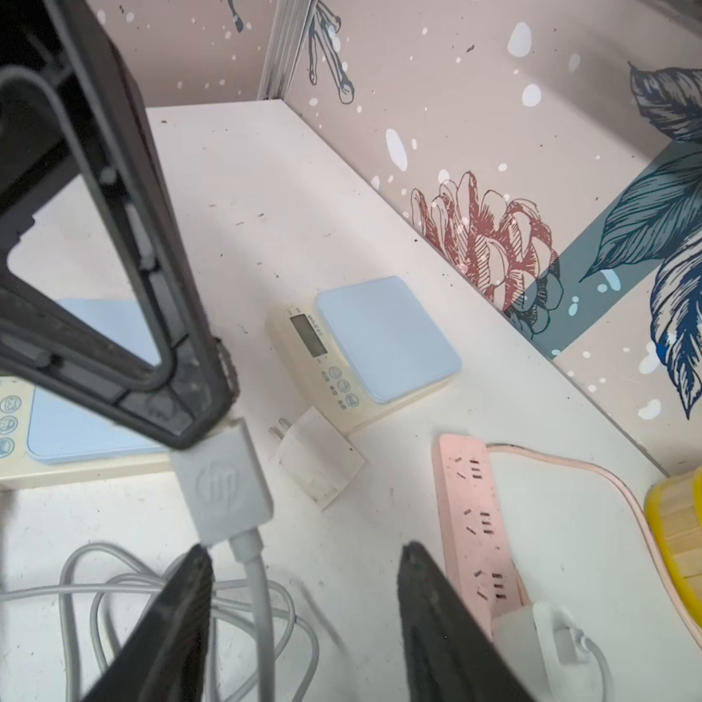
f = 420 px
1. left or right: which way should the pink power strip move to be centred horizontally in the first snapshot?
left
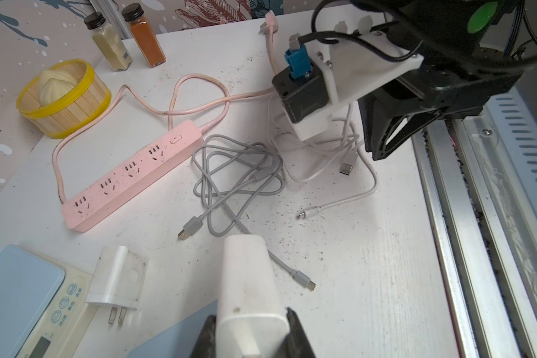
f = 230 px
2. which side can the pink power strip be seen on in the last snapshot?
left
